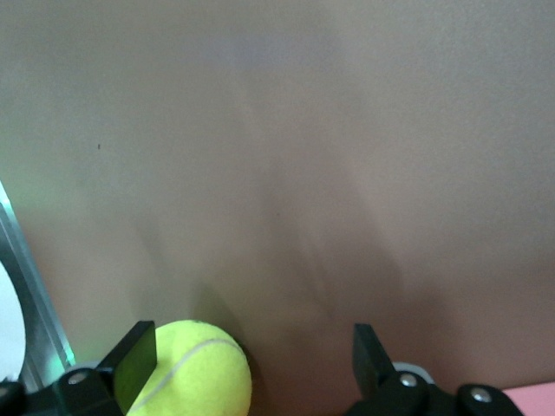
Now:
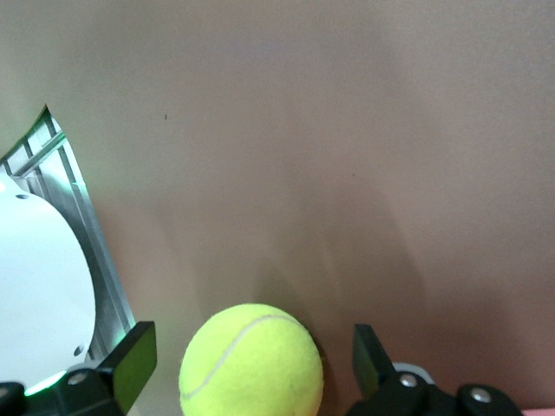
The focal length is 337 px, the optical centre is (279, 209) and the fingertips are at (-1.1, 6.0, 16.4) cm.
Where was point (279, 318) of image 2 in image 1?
[221, 342]
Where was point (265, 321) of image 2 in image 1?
[208, 347]
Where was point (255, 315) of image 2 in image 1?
[199, 338]
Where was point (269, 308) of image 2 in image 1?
[212, 330]
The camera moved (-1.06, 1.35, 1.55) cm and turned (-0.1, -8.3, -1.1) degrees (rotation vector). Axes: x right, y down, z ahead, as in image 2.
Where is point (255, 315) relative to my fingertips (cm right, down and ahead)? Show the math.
Match in image 1: (199, 338)
Lens distortion: small
With the camera's turn undone = (199, 338) rotated by (0.1, 8.3, 1.1) degrees = (247, 333)
Shift in y = 333 - 315 = 18 px
Pixels from centre = 333 - 209 = 124 px
Depth = (focal length * move down - pixels from centre * move ahead) / shift = (337 * 1.35 - 124 * 1.55) / 18 = (454.95 - 192.2) / 18 = 262.75 / 18 = 14.6 cm
Right of the camera = (x - centre x) * depth / focal length = (255 - 279) * 14.6 / 337 = -1.0 cm
Down from the camera = (y - centre y) * depth / focal length = (315 - 209) * 14.6 / 337 = 4.6 cm
From the fingertips = (right, down, depth) - fingertips = (-1.0, 4.6, 14.6) - (-1.1, 6.0, 16.4) = (0.1, -1.4, -1.8) cm
Would the fingertips close on that exact spot? maybe
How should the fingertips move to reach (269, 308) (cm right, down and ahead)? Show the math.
Match in image 1: (212, 330)
Lens distortion: small
With the camera's turn undone = (212, 330) rotated by (0.1, 8.3, 1.1) degrees = (259, 326)
Shift in y = 326 - 308 = 18 px
Pixels from centre = 326 - 209 = 117 px
Depth = (focal length * move down - pixels from centre * move ahead) / shift = (337 * 1.35 - 117 * 1.55) / 18 = (454.95 - 181.35) / 18 = 273.6 / 18 = 15.2 cm
Right of the camera = (x - centre x) * depth / focal length = (269 - 279) * 15.2 / 337 = -0.5 cm
Down from the camera = (y - centre y) * depth / focal length = (308 - 209) * 15.2 / 337 = 4.5 cm
From the fingertips = (right, down, depth) - fingertips = (-0.5, 4.5, 15.2) - (-1.1, 6.0, 16.4) = (0.6, -1.5, -1.2) cm
Would the fingertips close on that exact spot? maybe
